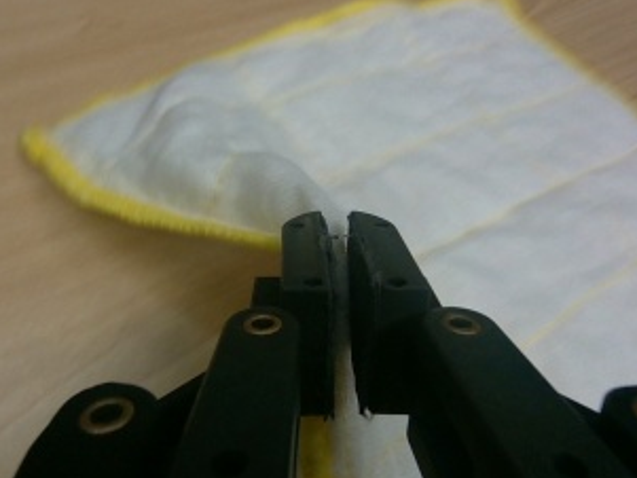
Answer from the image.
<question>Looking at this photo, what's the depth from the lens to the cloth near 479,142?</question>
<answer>Its depth is about 214 millimetres.</answer>
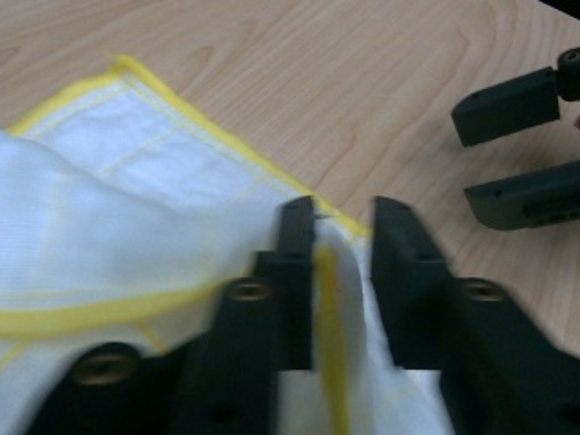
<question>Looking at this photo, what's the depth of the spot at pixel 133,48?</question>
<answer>Its depth is about 207 millimetres.</answer>
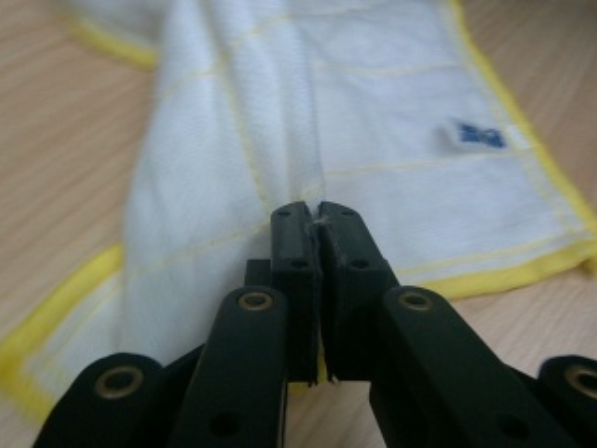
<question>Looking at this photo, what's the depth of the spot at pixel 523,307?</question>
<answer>Its depth is about 123 millimetres.</answer>
